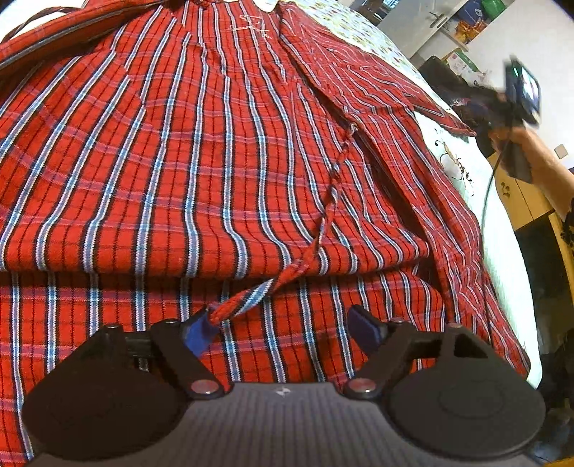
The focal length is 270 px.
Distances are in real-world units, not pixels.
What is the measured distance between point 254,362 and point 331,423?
4.14 inches

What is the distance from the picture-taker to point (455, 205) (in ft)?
1.117

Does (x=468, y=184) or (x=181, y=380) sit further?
(x=468, y=184)

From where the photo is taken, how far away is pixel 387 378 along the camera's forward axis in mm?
63

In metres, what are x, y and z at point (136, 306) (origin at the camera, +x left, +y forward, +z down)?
(0.079, 0.128, 0.033)

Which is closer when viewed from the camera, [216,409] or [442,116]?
[216,409]

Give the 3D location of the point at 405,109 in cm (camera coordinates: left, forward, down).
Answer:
(-20.9, 37.3, -23.0)

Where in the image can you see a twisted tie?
(248,300)

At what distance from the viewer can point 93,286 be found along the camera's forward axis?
11.9cm

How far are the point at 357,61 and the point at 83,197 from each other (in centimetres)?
54.6

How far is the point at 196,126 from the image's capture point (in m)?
0.182

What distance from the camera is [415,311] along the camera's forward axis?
8.64 inches

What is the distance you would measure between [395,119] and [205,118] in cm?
30.9

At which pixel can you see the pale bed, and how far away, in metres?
[463, 169], 0.492 metres

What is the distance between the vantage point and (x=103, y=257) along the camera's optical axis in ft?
0.377

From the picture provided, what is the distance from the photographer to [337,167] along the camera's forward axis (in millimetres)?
240

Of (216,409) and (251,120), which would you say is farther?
(251,120)

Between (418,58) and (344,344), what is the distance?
2.524m

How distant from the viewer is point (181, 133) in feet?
0.578
